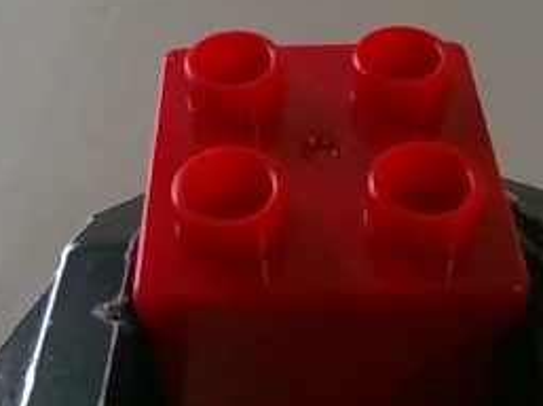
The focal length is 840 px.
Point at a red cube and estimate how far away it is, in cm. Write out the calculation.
Location: (332, 278)
Edges: (139, 268), (521, 254)
Apparent size = √((521 − 139)² + (268 − 254)²) = 382 px
True size ≈ 3.0 cm
Distance from the camera = focal length × true size ÷ apparent size = 840 × 3.0 ÷ 382 = 6.6 cm
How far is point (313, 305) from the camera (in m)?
0.064
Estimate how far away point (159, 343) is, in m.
0.068
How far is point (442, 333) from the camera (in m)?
0.067
